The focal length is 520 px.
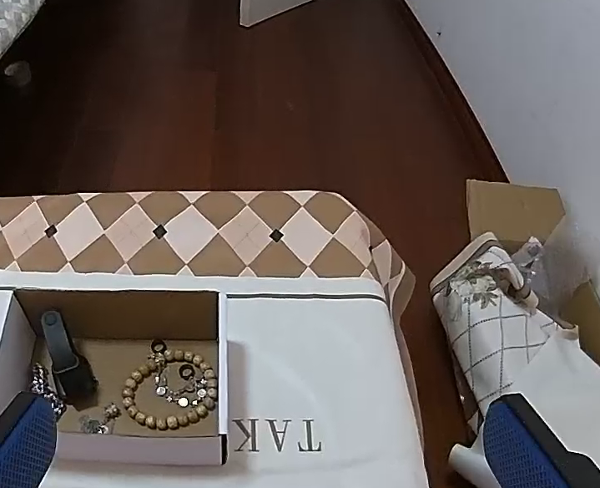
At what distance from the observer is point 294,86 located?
154.8cm

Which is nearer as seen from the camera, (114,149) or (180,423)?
(180,423)

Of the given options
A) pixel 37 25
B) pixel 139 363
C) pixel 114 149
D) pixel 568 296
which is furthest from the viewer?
pixel 37 25

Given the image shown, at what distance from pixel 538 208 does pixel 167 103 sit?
3.403 feet

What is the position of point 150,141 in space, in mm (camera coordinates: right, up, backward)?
(-392, 271, -1303)

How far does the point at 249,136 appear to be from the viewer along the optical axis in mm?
1364

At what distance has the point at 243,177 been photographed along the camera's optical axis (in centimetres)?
125.4

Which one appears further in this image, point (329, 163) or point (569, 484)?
point (329, 163)

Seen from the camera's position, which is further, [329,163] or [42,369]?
[329,163]

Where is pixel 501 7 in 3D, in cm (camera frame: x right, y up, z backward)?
(55.6, 64.0, -122.6)

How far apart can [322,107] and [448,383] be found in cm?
89.8

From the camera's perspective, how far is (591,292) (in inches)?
34.17

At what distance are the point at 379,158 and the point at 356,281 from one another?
2.994 ft

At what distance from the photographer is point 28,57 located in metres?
1.534

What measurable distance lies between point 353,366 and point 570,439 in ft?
1.527

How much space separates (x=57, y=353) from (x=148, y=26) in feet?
5.467

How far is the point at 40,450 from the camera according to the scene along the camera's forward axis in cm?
9.7

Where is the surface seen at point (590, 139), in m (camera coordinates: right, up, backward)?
(0.591, 0.210, -0.912)

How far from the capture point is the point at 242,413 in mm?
410

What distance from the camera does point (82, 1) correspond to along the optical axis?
184.8cm

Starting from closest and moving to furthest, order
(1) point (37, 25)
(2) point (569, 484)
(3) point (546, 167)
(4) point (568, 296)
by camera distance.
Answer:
(2) point (569, 484), (4) point (568, 296), (3) point (546, 167), (1) point (37, 25)

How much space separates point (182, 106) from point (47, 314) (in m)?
1.140

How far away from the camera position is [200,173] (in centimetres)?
124.9
